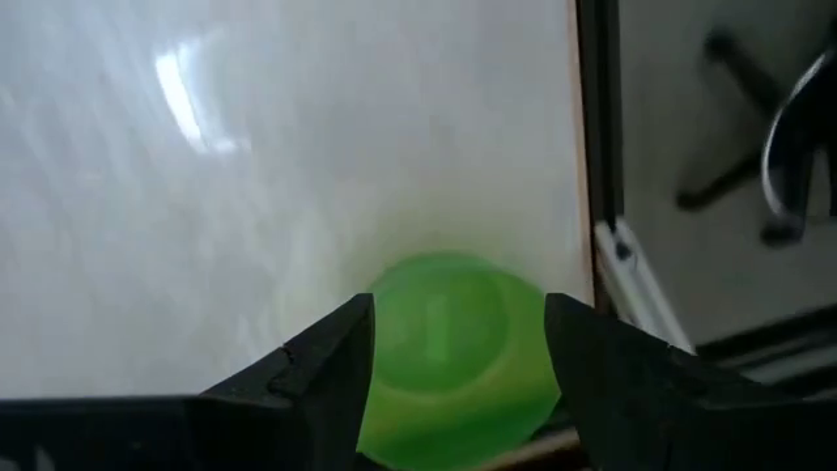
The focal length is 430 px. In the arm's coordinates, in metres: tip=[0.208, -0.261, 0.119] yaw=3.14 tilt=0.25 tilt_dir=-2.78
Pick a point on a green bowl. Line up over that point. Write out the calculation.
Green bowl: pixel (455, 360)
Going straight down, the gripper lands at: (373, 200)
Error right in the picture ≈ 0.054 m
Error up in the picture ≈ -0.118 m
Picture right, in the arm's axes = (cos(yaw), sin(yaw)) = (cos(3.14), sin(3.14)) = (-1.000, 0.002)
Picture up, in the arm's axes = (-sin(yaw), cos(yaw)) = (-0.002, -1.000)
Move = error right × picture right + error up × picture up = 0.054 × (-1.000, 0.002) + (-0.118) × (-0.002, -1.000) = (-0.054, 0.118) m
Goal = tip + move = (0.208, -0.261) + (-0.054, 0.118) = (0.154, -0.143) m
Length of the move = √((-0.054)² + 0.118²) = 0.130 m
Lined up to begin with (within 0.02 m)? 0.130 ≥ 0.02, so no
